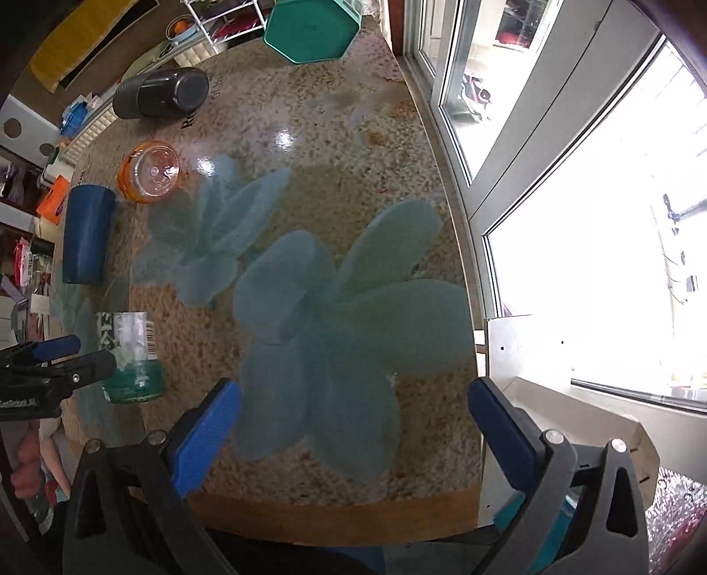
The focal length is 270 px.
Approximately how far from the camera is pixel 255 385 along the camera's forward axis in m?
0.199

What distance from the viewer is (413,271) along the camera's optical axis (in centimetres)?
19.6

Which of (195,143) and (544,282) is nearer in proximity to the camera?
(195,143)

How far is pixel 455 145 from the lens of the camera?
0.911 metres

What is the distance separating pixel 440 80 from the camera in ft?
2.579

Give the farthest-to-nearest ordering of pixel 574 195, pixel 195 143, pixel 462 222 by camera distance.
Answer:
1. pixel 462 222
2. pixel 574 195
3. pixel 195 143

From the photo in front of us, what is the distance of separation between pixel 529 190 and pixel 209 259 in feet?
2.122

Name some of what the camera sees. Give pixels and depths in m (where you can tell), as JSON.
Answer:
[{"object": "flower-printed table", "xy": [335, 186], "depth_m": 0.208}, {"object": "teal hexagonal box", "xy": [311, 31]}, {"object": "dark cylinder", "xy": [161, 92]}]

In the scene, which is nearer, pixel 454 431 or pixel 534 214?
pixel 454 431

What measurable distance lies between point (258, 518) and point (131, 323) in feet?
0.709

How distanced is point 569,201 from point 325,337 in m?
0.560

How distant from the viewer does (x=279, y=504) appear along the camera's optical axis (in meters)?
0.186

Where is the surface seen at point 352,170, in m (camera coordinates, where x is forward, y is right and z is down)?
(0.208, -0.003, -0.109)

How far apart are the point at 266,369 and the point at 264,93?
295mm

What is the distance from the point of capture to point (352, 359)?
194mm

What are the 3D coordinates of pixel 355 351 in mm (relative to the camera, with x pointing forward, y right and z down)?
(194, -1, 36)

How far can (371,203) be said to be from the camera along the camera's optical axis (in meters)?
0.204

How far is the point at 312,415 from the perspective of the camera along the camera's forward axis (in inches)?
7.57
